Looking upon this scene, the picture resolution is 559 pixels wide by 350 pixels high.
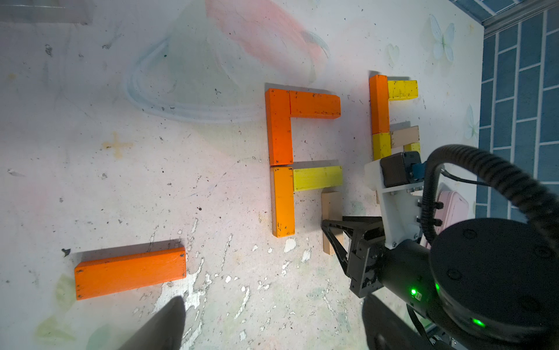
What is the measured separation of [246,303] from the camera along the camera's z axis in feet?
0.842

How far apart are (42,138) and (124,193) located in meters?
0.073

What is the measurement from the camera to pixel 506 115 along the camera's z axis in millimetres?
514

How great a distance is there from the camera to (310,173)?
0.277 meters

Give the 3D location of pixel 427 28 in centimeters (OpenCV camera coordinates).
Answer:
(31.7, -30.6, 40.4)

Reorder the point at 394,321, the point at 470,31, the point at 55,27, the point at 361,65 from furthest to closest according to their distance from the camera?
the point at 470,31
the point at 361,65
the point at 55,27
the point at 394,321

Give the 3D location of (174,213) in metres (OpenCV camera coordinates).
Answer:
(-0.108, 0.026, 0.215)

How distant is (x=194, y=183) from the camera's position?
22.2 cm

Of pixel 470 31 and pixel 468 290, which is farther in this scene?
pixel 470 31

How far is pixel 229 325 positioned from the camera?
24.8cm

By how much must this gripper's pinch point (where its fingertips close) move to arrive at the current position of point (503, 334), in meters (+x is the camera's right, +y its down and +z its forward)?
(0.113, 0.017, 0.000)

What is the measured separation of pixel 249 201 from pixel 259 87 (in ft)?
0.448

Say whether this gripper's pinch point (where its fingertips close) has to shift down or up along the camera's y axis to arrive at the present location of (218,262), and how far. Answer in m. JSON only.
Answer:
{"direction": "down", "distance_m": 0.034}

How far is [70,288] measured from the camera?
18.0 centimetres

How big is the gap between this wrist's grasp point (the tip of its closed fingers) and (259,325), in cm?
21.3

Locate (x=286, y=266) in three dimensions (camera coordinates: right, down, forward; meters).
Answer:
(0.019, 0.106, 0.281)

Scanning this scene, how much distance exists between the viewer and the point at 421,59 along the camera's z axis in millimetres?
401

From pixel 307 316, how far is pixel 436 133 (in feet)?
1.502

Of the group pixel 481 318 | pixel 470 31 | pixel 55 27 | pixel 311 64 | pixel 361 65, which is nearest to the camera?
pixel 481 318

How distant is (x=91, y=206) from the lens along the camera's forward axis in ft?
0.603

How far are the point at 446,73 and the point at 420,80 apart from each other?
106mm

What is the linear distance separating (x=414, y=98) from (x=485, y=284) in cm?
37.9

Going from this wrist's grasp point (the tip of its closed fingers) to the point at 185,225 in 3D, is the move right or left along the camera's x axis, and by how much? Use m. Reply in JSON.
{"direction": "left", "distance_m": 0.098}

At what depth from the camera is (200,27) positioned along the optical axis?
0.710 ft

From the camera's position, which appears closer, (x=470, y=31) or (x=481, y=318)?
(x=481, y=318)

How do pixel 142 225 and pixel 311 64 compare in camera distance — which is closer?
pixel 142 225

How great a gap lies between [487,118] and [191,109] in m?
0.764
